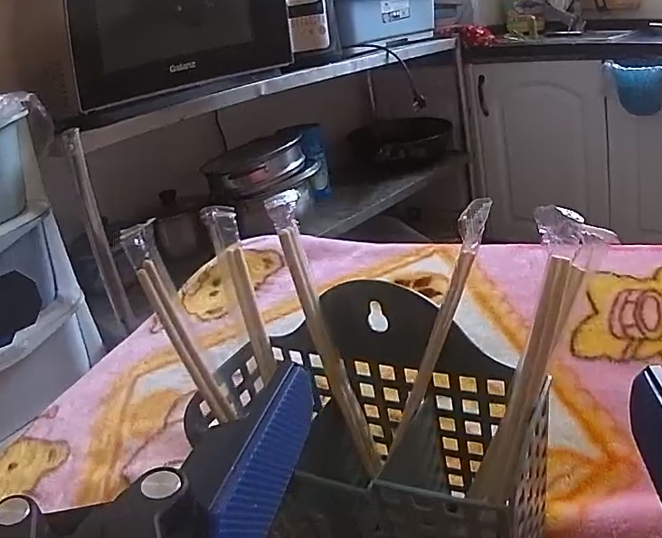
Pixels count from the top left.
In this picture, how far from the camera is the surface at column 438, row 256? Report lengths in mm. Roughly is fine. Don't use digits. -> Six hundred sixty-three millimetres.
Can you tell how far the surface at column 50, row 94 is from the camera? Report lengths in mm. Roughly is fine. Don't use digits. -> Eight hundred ninety-two millimetres.
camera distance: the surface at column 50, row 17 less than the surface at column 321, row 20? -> Yep.
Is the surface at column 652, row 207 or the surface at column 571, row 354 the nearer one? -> The surface at column 571, row 354.
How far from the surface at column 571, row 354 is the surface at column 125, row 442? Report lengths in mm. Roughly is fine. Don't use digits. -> Three hundred ninety-four millimetres.
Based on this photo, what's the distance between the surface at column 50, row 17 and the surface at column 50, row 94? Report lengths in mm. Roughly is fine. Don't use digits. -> One hundred forty-three millimetres.
